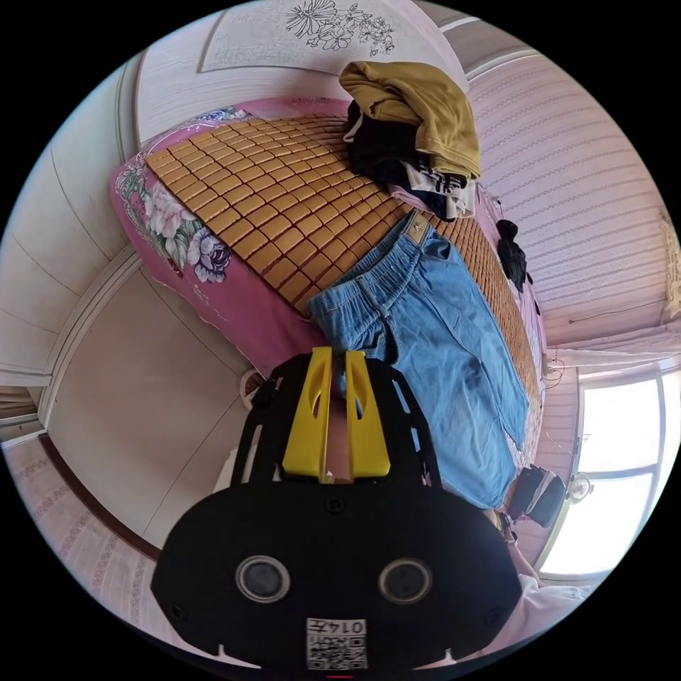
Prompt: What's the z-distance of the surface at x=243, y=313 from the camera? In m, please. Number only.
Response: 0.211

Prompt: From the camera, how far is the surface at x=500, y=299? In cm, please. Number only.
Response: 59.1

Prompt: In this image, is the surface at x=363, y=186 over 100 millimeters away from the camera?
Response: Yep

